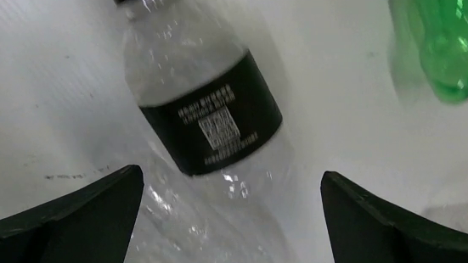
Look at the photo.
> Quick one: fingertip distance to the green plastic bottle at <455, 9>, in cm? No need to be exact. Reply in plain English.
Something like 13 cm.
